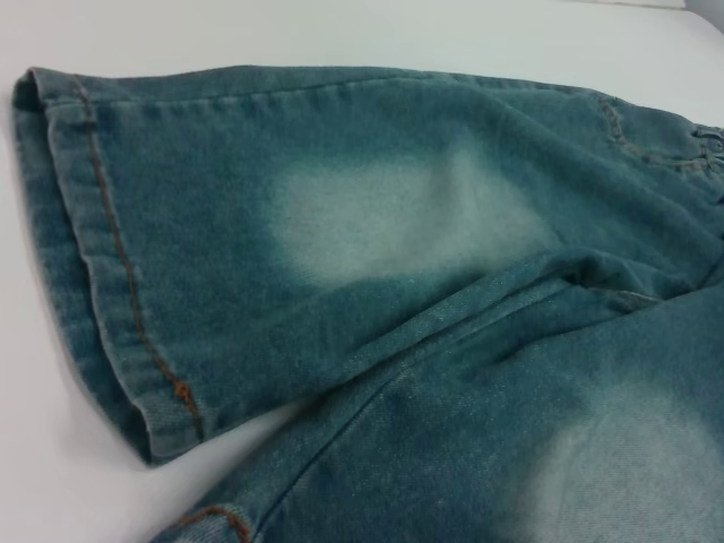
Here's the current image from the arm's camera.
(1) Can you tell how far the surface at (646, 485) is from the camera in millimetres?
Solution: Estimated at 290 mm.
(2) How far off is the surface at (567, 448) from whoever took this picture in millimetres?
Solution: Roughly 275 mm from the viewpoint.
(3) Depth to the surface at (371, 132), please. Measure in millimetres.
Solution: I'd estimate 360 mm.
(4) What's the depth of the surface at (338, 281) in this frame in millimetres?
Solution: About 287 mm.
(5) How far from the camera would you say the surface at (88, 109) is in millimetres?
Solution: 281 mm.
